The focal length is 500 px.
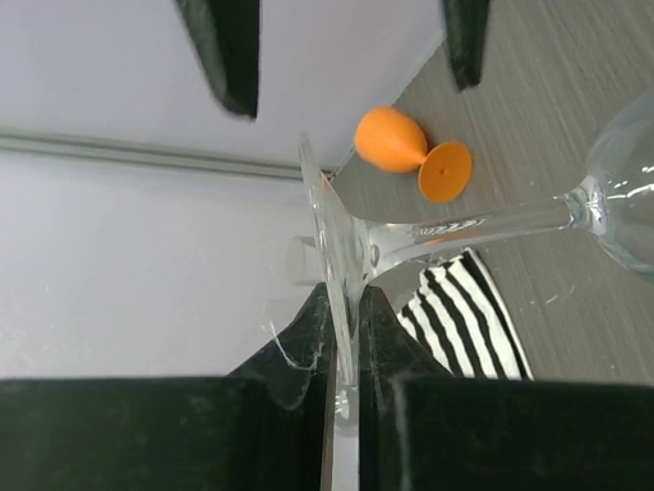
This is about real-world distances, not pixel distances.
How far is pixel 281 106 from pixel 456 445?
0.840m

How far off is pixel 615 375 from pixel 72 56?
0.746 metres

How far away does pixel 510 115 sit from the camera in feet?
1.790

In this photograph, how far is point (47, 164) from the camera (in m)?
0.827

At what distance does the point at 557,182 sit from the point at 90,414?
52.0 centimetres

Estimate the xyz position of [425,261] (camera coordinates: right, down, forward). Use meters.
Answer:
(0.135, 0.022, 0.676)

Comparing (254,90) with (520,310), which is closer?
(254,90)

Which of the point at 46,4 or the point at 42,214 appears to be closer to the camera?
the point at 46,4

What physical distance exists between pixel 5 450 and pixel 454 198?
0.628 metres

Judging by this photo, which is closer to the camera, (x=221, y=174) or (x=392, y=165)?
(x=392, y=165)

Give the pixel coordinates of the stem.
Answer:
[479,228]

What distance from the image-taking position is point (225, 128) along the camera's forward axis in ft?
2.826

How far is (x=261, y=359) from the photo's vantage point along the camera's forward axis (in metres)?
0.088

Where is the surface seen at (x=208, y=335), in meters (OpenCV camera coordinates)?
(-0.189, 0.144, 0.815)

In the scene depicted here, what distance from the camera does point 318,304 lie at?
0.398ft

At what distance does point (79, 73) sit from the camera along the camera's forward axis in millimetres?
709

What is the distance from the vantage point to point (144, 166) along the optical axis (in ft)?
2.924

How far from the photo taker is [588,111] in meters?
0.456
